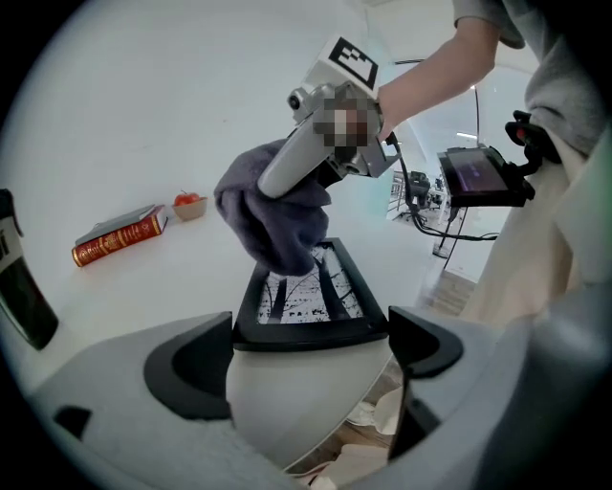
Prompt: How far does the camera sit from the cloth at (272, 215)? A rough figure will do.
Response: around 5 inches

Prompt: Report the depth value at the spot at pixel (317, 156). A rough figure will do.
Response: around 5 inches

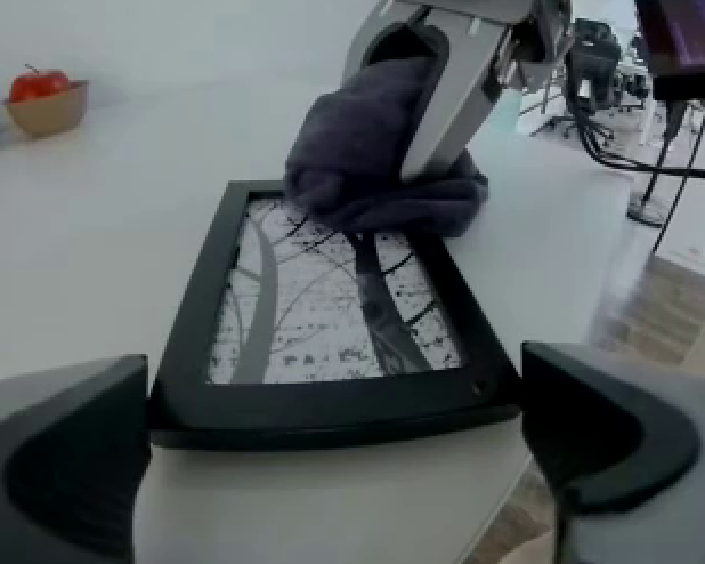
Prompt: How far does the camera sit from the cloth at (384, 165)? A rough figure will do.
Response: around 7 inches

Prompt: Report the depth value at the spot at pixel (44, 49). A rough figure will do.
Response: around 12 inches

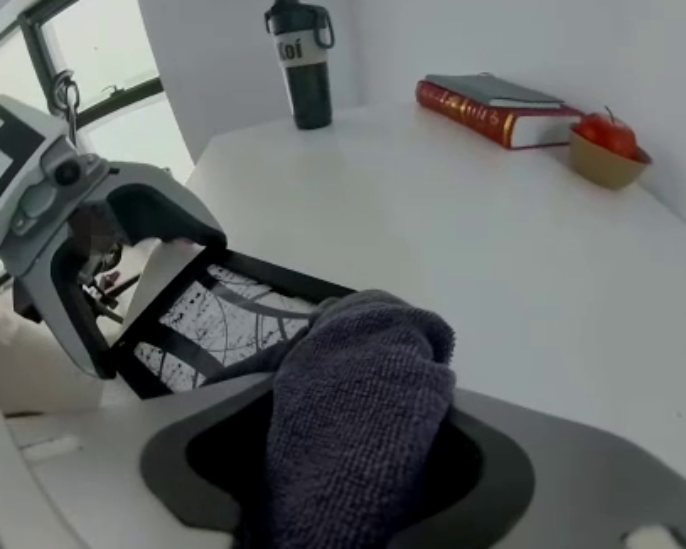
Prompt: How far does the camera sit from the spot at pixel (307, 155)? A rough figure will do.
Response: around 13 inches

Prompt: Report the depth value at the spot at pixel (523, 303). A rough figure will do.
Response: around 6 inches

